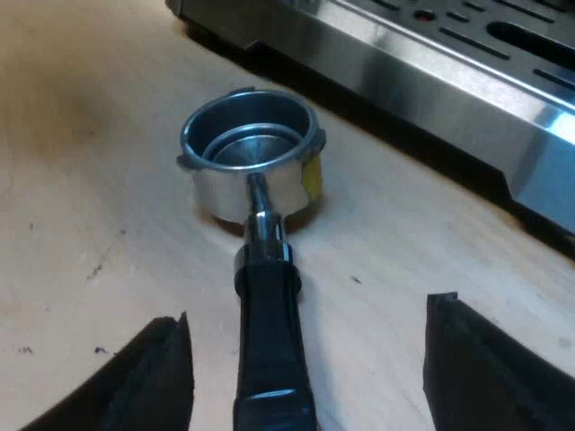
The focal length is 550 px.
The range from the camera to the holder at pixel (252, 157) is 25.7 cm.
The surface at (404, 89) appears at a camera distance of 26.0 cm.
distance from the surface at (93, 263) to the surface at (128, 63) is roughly 15.2 cm
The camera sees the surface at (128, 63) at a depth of 33.4 cm.
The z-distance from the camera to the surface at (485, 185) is 27.4 cm.
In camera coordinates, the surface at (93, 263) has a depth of 23.5 cm.
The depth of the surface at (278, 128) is 25.9 cm.
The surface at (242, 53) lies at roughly 33.3 cm from the camera.
